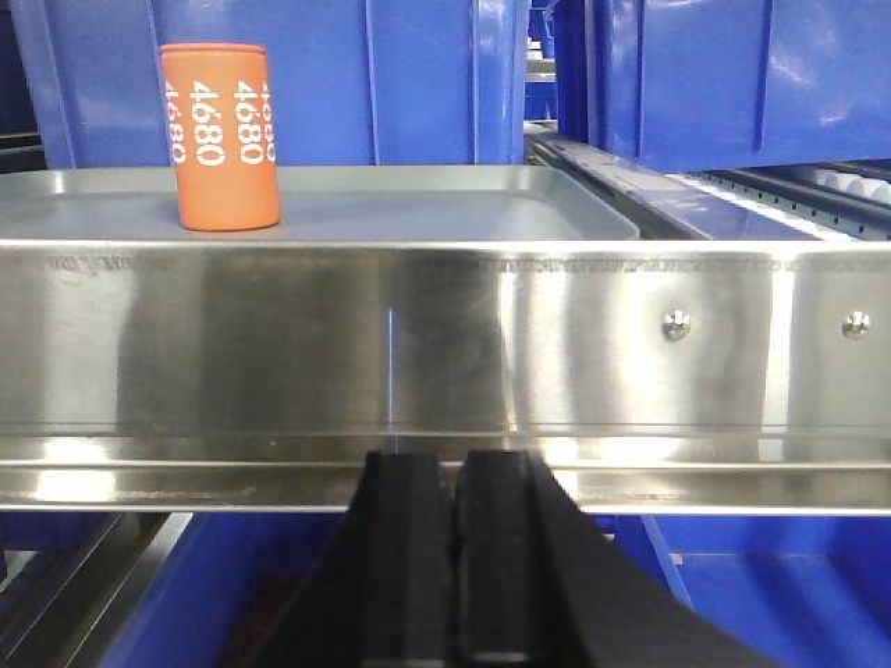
the orange capacitor at column 220, row 135 grip opening (inches) = 1.7
the orange capacitor at column 220, row 135 end-to-end length (inches) = 3.1
